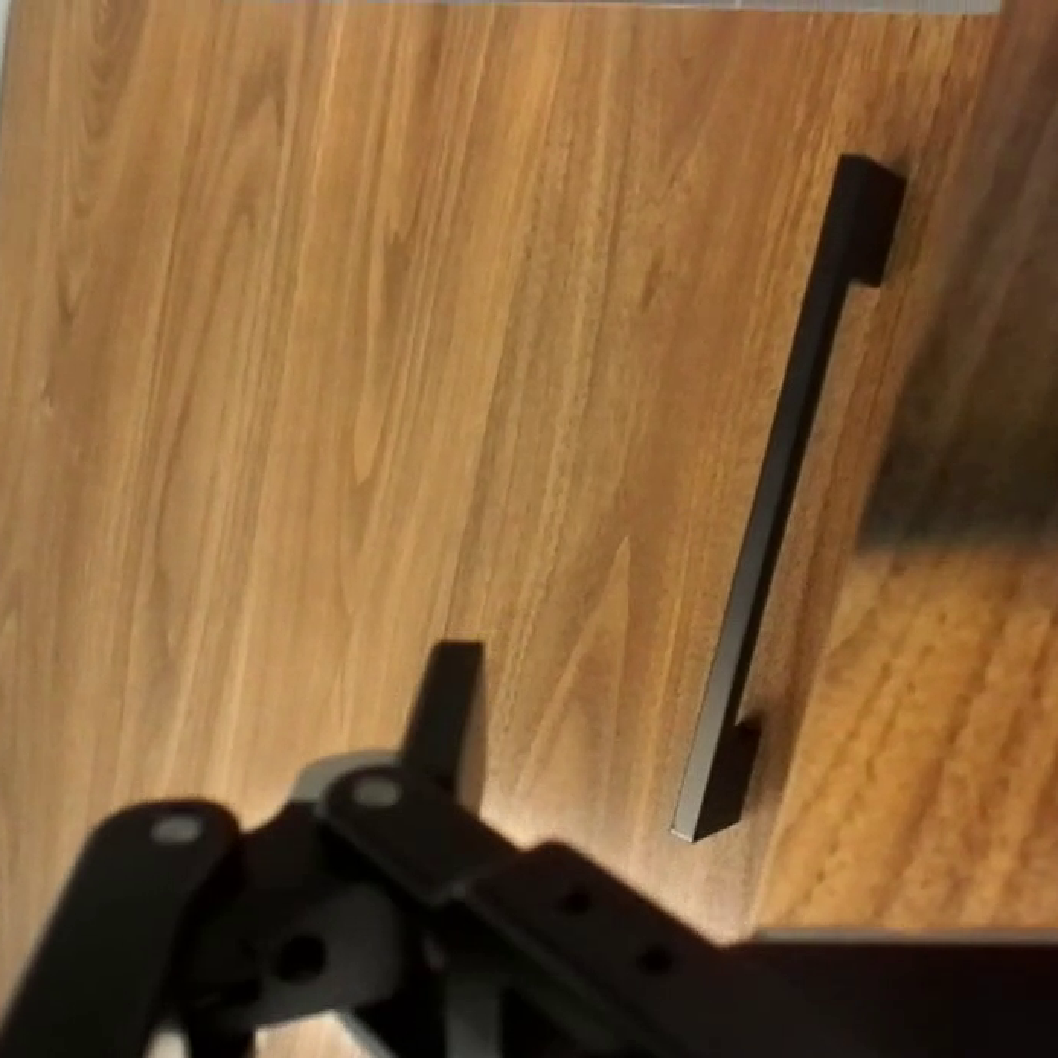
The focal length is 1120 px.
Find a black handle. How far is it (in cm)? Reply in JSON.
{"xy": [772, 502], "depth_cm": 34.4}
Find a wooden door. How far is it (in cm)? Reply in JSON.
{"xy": [273, 383], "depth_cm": 51.6}
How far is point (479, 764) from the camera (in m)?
0.136
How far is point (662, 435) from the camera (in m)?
0.403
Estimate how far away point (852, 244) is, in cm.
33.2
